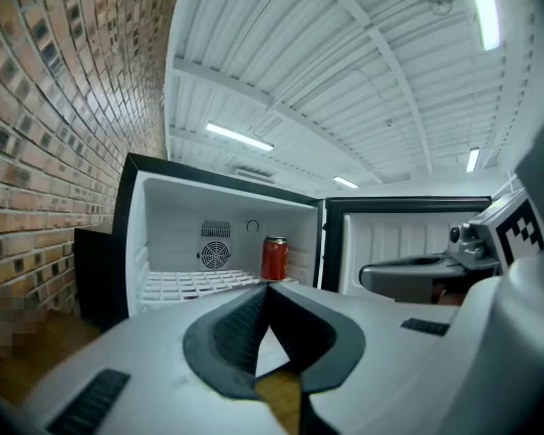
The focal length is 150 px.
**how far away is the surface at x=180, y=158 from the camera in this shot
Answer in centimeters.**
316.4 centimeters

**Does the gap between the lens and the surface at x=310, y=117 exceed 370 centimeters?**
nope

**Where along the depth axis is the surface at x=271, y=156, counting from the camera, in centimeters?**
316.5 centimeters

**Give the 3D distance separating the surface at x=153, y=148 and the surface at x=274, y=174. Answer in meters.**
2.989 meters

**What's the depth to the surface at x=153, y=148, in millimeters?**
1369 millimeters

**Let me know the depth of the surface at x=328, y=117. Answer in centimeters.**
185.1 centimeters

